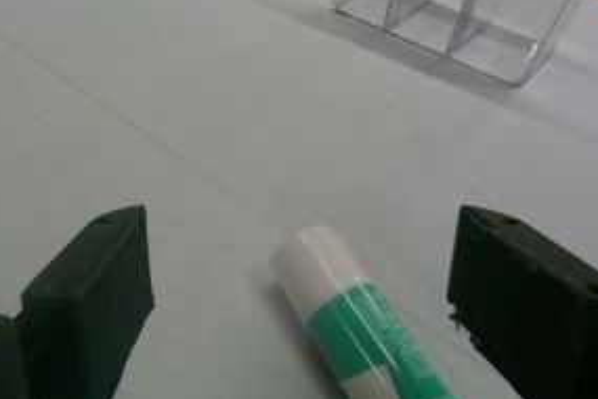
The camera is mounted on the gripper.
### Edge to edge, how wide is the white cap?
Around 2.4 cm

